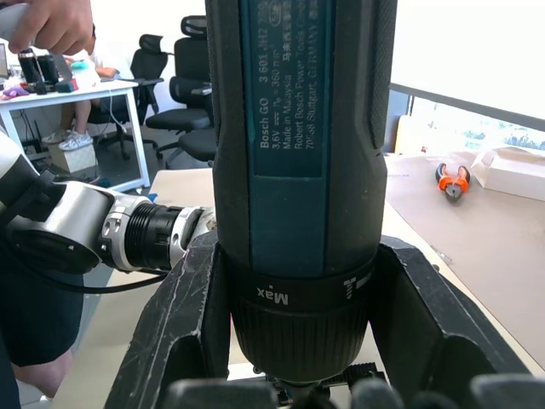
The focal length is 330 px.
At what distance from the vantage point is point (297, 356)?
8.1cm

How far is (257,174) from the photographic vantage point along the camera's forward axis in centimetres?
6.3

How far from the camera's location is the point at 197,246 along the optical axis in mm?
77

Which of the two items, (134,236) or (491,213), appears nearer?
(134,236)

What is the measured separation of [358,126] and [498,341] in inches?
1.74

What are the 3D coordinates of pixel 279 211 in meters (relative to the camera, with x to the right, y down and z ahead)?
(0.001, 0.002, 0.065)

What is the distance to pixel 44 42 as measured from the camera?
0.33 meters

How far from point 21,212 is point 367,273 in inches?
11.23

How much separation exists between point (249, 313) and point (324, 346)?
0.02m

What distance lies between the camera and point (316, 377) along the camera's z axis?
8.4 centimetres

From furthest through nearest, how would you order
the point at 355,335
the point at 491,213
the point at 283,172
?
the point at 491,213
the point at 355,335
the point at 283,172

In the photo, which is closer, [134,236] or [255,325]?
[255,325]

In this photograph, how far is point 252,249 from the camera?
69 millimetres

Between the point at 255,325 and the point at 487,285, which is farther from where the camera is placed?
the point at 487,285

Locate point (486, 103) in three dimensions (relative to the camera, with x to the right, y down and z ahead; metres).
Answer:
(0.540, -0.250, 0.832)

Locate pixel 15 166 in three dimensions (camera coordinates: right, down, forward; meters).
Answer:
(-0.200, -0.028, 0.255)

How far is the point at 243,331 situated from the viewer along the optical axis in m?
0.08

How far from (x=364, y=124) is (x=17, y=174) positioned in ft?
0.95

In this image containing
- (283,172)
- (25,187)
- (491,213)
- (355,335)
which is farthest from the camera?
(491,213)

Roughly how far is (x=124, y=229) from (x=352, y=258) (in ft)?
0.81

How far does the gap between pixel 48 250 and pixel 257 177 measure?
0.28 m

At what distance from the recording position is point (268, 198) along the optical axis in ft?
0.21

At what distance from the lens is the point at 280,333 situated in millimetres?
77
